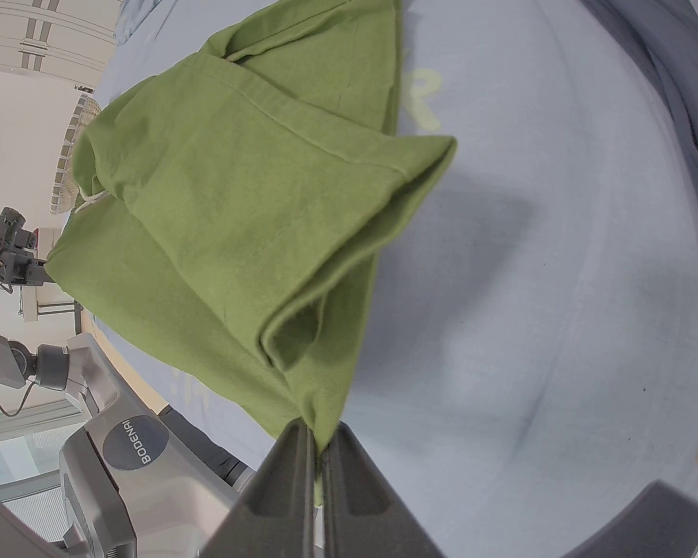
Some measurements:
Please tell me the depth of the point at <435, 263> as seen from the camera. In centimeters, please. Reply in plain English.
The depth at the point at <435, 263> is 8.9 centimetres.
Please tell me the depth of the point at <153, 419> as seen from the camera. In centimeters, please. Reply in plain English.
The depth at the point at <153, 419> is 20.0 centimetres.
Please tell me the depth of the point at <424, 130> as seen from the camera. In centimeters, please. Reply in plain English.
The depth at the point at <424, 130> is 9.1 centimetres.
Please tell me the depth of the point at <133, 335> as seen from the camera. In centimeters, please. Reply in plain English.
The depth at the point at <133, 335> is 13.0 centimetres.
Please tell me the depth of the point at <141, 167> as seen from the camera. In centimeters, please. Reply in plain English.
The depth at the point at <141, 167> is 16.0 centimetres.
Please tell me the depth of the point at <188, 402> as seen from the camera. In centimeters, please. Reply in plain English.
The depth at the point at <188, 402> is 14.7 centimetres.
